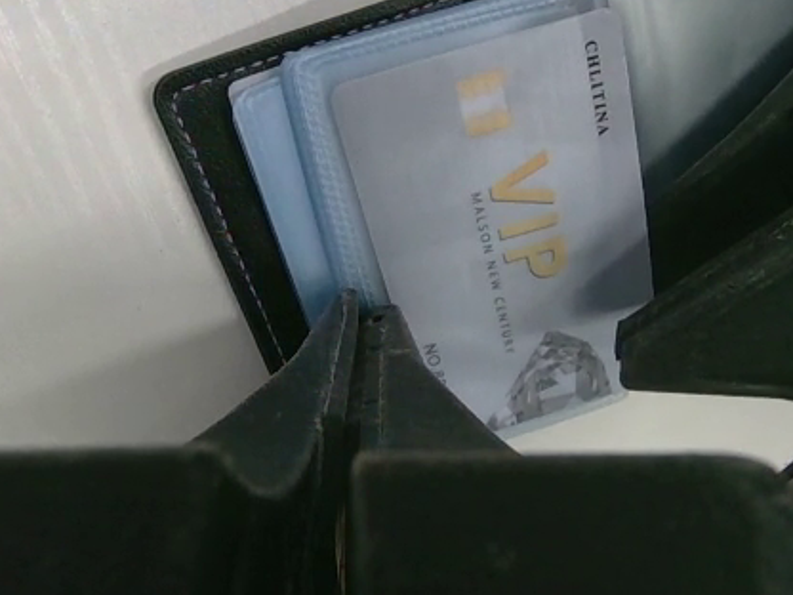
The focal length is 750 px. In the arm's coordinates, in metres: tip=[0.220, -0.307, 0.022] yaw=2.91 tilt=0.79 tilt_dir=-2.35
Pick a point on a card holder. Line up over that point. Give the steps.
Card holder: pixel (191, 96)
Going straight down, the gripper lands at: (353, 308)
Gap right in the picture ~ -0.031 m
Gap up in the picture ~ 0.045 m
Picture right, in the arm's axes = (cos(yaw), sin(yaw)) = (cos(2.91), sin(2.91)) = (-0.973, 0.230)
Picture up, in the arm's axes = (-sin(yaw), cos(yaw)) = (-0.230, -0.973)
Move = gap right * picture right + gap up * picture up = -0.031 * (-0.973, 0.230) + 0.045 * (-0.230, -0.973) = (0.020, -0.051) m
Goal = tip + move = (0.220, -0.307) + (0.020, -0.051) = (0.240, -0.358) m
Length of the move = sqrt(0.020**2 + (-0.051)**2) = 0.055 m
Lined up to begin with (within 0.02 m)? 0.055 >= 0.02, so no
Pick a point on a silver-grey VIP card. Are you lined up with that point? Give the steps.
Silver-grey VIP card: pixel (490, 151)
Going straight down, the gripper lands at: (353, 308)
Gap right in the picture ~ 0.020 m
Gap up in the picture ~ 0.034 m
Picture right, in the arm's axes = (cos(yaw), sin(yaw)) = (cos(2.91), sin(2.91)) = (-0.973, 0.230)
Picture up, in the arm's axes = (-sin(yaw), cos(yaw)) = (-0.230, -0.973)
Move = gap right * picture right + gap up * picture up = 0.020 * (-0.973, 0.230) + 0.034 * (-0.230, -0.973) = (-0.027, -0.028) m
Goal = tip + move = (0.220, -0.307) + (-0.027, -0.028) = (0.193, -0.335) m
Length of the move = sqrt((-0.027)**2 + (-0.028)**2) = 0.039 m
Lined up (within 0.02 m)? 0.039 >= 0.02, so no
